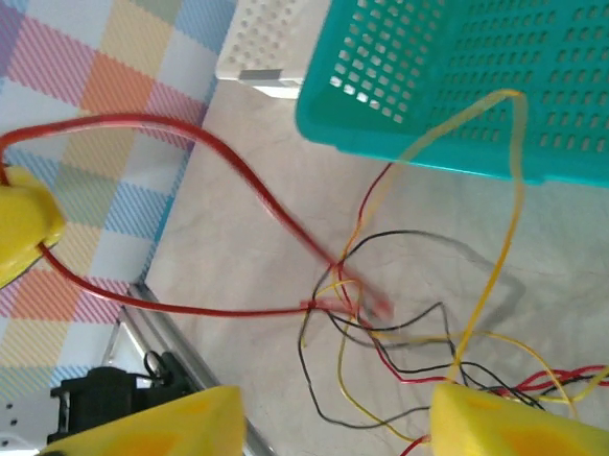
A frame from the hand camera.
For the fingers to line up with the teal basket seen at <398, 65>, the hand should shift 2.2 inches right.
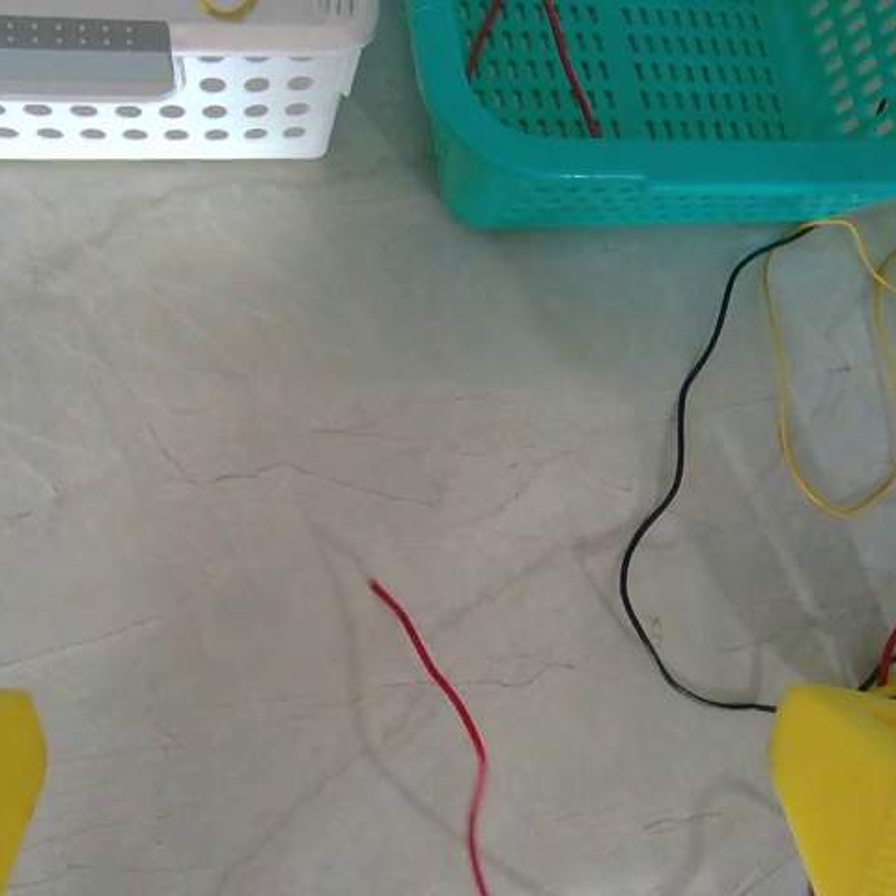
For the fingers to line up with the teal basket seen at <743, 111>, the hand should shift 6.5 inches right.
